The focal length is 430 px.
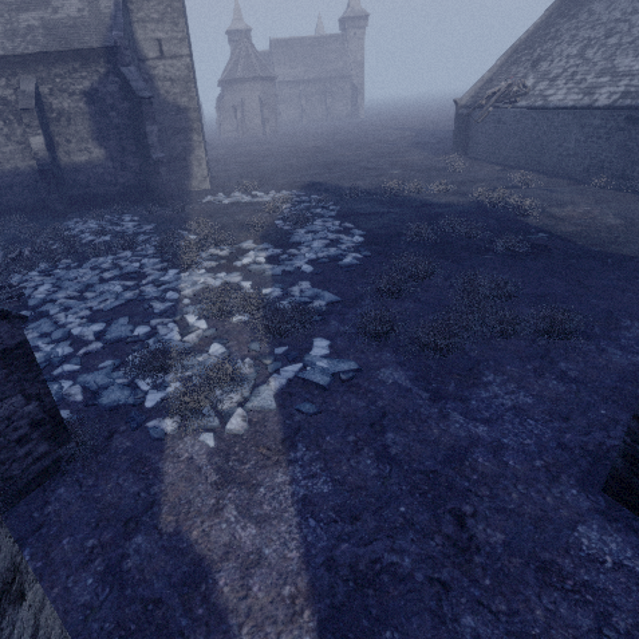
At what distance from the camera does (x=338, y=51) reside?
72116 millimetres

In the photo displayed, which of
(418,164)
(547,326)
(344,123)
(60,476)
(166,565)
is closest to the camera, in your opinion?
(166,565)

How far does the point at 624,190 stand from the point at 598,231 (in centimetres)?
535

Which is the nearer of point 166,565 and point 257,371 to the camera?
point 166,565

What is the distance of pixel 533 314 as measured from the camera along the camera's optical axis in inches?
319

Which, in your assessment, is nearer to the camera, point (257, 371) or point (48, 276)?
point (257, 371)

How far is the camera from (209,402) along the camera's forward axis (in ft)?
20.3

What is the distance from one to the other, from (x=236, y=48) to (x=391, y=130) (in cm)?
3021

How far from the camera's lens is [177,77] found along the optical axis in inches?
827

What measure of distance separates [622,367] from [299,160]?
94.3 ft

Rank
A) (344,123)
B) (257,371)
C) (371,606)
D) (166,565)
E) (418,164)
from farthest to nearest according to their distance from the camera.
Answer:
(344,123) > (418,164) > (257,371) > (166,565) > (371,606)

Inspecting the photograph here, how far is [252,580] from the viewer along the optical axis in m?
4.16

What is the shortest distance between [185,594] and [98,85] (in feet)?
70.5

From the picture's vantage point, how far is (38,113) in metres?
17.7

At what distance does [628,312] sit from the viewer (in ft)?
28.8

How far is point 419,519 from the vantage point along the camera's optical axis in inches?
188

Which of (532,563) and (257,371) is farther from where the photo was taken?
(257,371)

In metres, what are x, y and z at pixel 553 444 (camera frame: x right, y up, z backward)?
(2.91, -1.56, -5.75)

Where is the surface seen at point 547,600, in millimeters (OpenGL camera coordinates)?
(1985, -2486, -4057)

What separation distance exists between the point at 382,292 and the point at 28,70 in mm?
19240

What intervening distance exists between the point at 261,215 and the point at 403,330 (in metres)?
11.2

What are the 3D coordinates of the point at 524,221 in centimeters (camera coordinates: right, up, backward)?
(648, 315, -1449)

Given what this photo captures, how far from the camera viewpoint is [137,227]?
54.2 ft
